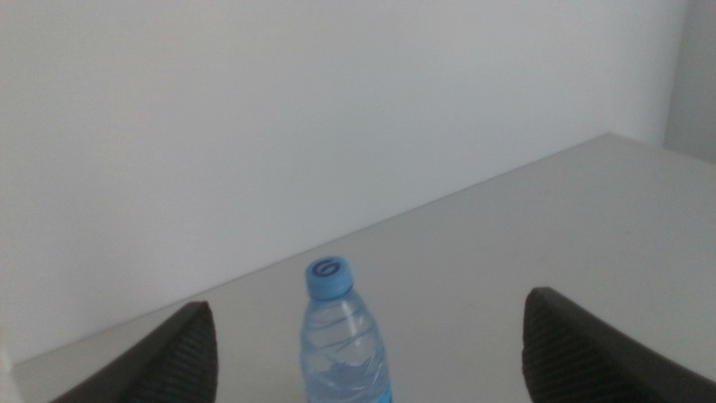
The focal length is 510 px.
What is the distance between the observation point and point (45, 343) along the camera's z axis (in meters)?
0.562

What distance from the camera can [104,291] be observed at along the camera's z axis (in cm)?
56.9

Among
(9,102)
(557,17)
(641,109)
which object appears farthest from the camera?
(641,109)

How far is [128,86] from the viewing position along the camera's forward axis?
492 mm

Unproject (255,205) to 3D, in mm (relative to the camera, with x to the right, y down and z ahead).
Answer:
(-130, 1, 609)

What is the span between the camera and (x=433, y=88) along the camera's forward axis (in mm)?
660

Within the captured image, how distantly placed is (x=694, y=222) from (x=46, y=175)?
70.8 centimetres

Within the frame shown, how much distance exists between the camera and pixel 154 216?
22.05 inches

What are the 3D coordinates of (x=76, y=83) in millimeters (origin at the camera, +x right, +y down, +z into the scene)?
(-265, -112, 470)

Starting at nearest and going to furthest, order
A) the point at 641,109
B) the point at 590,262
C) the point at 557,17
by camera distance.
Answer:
the point at 590,262
the point at 557,17
the point at 641,109

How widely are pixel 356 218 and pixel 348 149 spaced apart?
0.102 meters

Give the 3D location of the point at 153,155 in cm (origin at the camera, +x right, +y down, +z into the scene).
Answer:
(-21.9, -5.2, 53.1)

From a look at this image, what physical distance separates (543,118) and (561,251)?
10.79 inches

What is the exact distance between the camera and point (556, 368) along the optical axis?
10.1 cm

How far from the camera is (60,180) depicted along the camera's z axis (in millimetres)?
502

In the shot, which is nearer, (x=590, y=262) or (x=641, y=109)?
(x=590, y=262)

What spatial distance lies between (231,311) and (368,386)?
271 mm

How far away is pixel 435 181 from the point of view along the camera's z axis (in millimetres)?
728

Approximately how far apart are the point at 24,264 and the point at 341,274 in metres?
0.379

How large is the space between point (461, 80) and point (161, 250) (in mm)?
432

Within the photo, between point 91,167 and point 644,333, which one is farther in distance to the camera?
point 91,167

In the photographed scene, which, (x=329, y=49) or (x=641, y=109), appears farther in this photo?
(x=641, y=109)

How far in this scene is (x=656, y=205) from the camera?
64.5 centimetres
